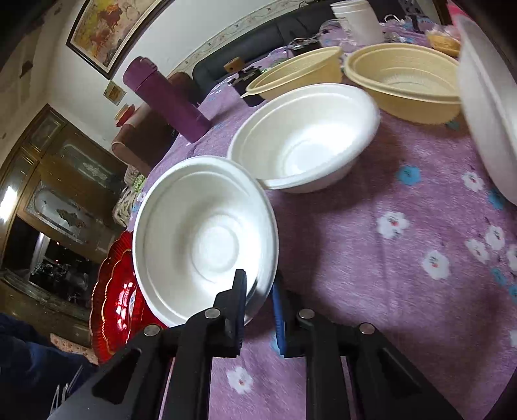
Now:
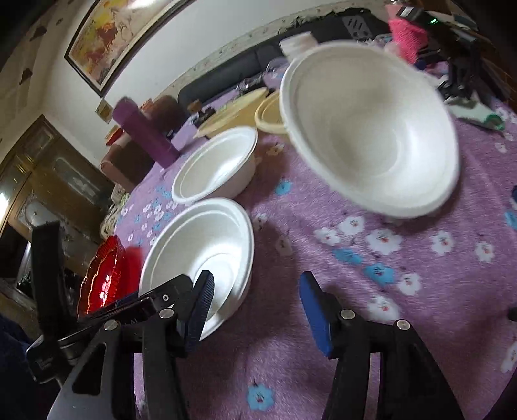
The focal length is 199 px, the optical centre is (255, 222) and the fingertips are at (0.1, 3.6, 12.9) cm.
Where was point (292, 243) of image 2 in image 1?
[449, 262]
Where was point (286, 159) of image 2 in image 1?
[394, 135]
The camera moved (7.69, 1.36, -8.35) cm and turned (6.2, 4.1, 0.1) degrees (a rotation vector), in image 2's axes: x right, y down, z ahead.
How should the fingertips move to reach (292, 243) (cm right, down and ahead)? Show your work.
In image 1: (449, 262)
Lens distortion: too large to triangulate
Depth: about 16.4 cm
Right of the camera = (x - centre x) * depth / focal length = (292 - 255) * 16.4 / 199 = 3.0 cm
Down from the camera = (y - centre y) * depth / focal length = (243 - 222) * 16.4 / 199 = 1.7 cm
Offset = (right, down, depth) - fingertips = (3.0, 1.7, 16.4) - (0.1, 3.6, 12.9) = (2.9, -1.9, 3.5) cm
If I closed now, would that point be between the fingertips? no
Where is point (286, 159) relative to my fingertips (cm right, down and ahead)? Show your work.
In image 1: (394, 135)
Lens distortion: too large to triangulate
Depth: about 22.9 cm
Right of the camera: about 3.7 cm
Down from the camera: about -7.7 cm
Offset = (right, down, depth) - fingertips = (3.7, -7.7, 22.9) - (0.1, 3.6, 12.9) = (3.6, -11.3, 10.0) cm
If I closed now, would that point be between the fingertips? no
